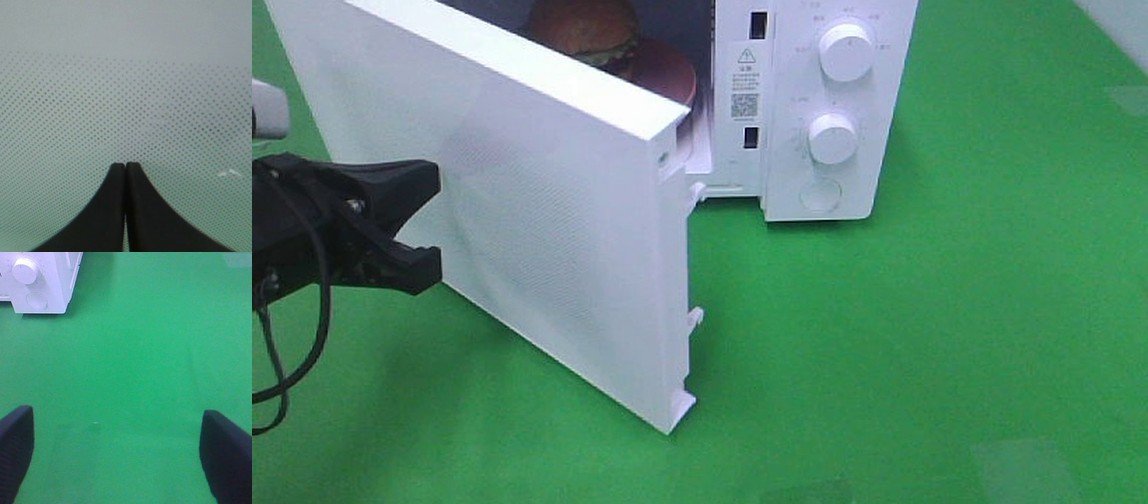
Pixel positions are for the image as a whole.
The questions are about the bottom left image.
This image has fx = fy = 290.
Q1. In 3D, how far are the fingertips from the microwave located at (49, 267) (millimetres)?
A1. 384 millimetres

